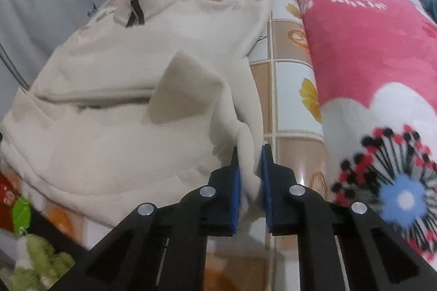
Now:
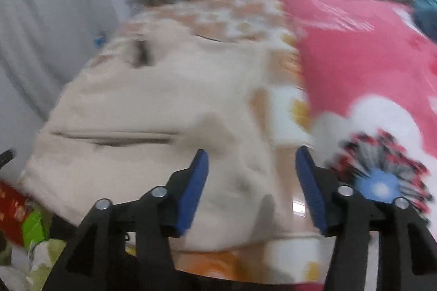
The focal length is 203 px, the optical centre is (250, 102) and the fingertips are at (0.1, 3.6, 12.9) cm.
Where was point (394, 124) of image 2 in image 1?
[419, 120]
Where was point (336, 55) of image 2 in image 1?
[351, 32]
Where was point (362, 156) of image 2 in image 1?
[387, 158]
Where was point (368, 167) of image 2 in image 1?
[394, 171]
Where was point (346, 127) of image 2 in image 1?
[367, 120]
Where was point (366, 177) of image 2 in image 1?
[389, 184]
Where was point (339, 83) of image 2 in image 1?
[355, 65]
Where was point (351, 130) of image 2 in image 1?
[375, 124]
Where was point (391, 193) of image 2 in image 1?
[416, 203]
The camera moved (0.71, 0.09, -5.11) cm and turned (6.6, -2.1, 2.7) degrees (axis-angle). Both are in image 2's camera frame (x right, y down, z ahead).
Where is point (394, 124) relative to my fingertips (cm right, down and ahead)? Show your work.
Match in image 1: (419, 120)
Lens distortion: too large to triangulate
Depth by eye ≈ 19.1 cm
Right of the camera ≈ 16.7 cm
Down from the camera ≈ 2.5 cm
Offset = (right, down, depth) - fingertips = (16.7, 2.5, 19.1) - (0.1, 3.6, 12.9) = (16.6, -1.1, 6.2) cm
Between the fingers? no
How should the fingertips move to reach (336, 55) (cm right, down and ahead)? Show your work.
Match in image 1: (351, 32)
Lens distortion: too large to triangulate
Depth by eye ≈ 29.6 cm
Right of the camera ≈ 13.8 cm
Down from the camera ≈ -7.5 cm
Offset = (right, down, depth) - fingertips = (13.8, -7.5, 29.6) - (0.1, 3.6, 12.9) = (13.7, -11.1, 16.7) cm
Between the fingers? no
